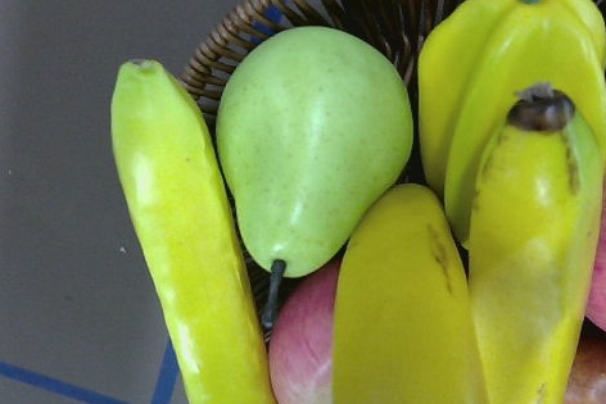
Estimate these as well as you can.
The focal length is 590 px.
In this photo, the way the green pear must go, left or right, to reach the banana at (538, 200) is right.
In image terms, the vertical direction the green pear must move to reach the banana is down.
